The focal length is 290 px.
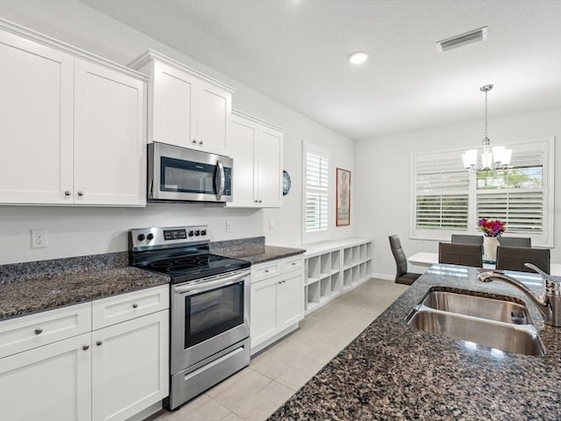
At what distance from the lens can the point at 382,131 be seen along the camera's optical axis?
5.33 metres

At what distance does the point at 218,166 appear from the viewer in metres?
2.45

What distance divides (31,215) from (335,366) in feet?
6.50

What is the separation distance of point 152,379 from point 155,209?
1.24 meters

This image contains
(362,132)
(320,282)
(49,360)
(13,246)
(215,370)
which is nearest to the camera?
(49,360)

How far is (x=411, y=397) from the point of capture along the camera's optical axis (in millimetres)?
705

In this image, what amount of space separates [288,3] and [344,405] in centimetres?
233

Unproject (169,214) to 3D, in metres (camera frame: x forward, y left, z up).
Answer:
(2.47, 0.97, -0.04)

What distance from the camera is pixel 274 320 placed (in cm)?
277

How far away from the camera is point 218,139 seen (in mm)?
2488

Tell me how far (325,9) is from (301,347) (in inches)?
115

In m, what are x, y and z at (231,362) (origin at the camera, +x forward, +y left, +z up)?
(2.27, 0.39, -1.20)

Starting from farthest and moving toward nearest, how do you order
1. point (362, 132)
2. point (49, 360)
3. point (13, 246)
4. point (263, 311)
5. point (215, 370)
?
1. point (362, 132)
2. point (263, 311)
3. point (215, 370)
4. point (13, 246)
5. point (49, 360)

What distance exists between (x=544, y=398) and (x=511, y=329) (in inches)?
19.9

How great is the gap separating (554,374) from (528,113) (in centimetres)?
490

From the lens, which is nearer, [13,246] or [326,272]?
[13,246]

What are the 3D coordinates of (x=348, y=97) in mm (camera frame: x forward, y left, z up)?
(3712, -853, 1436)

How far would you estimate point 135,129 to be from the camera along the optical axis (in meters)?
1.99

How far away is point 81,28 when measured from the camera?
1.99 meters

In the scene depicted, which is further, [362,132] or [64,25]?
[362,132]

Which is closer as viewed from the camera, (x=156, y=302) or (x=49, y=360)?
(x=49, y=360)

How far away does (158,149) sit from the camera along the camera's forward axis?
6.70ft

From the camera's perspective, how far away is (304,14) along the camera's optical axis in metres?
2.15
